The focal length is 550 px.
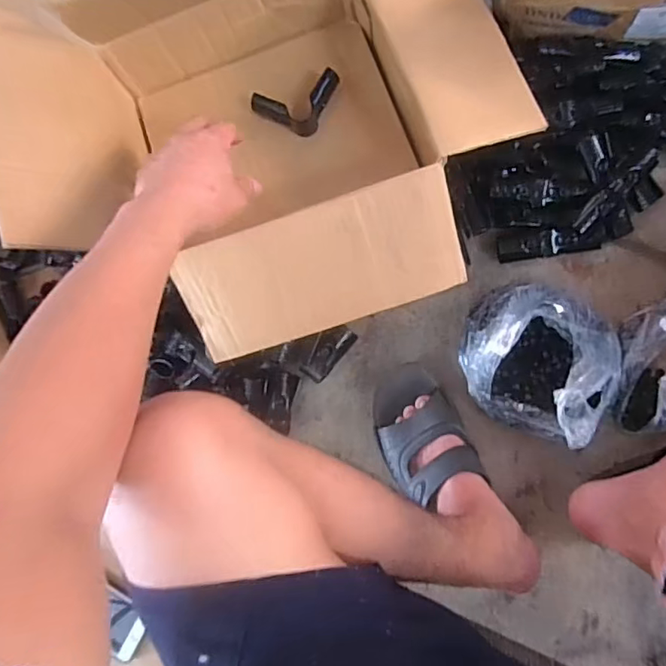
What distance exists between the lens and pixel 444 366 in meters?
0.713

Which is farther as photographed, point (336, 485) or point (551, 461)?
point (551, 461)

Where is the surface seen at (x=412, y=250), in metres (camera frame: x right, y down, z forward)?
(0.088, -0.090, 0.603)

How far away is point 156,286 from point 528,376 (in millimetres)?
471

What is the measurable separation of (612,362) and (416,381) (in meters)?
0.234

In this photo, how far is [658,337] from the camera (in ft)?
2.086

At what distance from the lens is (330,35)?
0.720 metres

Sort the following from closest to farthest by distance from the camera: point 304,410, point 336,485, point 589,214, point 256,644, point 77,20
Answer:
point 256,644
point 336,485
point 77,20
point 589,214
point 304,410

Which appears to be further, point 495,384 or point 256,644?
point 495,384

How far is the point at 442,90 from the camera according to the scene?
1.940 feet

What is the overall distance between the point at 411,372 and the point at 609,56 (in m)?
0.470

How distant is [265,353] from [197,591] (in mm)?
376

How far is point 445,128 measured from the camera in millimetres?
579

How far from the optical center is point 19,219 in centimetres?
50.1

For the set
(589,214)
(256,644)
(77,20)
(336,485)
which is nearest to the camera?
(256,644)

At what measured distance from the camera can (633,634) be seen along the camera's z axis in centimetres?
65.9

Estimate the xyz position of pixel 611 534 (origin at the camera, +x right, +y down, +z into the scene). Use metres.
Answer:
(0.303, 0.219, 0.579)

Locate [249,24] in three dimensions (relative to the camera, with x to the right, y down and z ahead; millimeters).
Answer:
(-101, -380, 697)

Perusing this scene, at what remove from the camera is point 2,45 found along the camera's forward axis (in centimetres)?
56.5

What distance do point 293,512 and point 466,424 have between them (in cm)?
36.0

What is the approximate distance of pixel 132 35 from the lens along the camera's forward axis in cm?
67.0

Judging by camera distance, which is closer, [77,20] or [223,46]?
[77,20]

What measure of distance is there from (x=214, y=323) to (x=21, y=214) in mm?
203
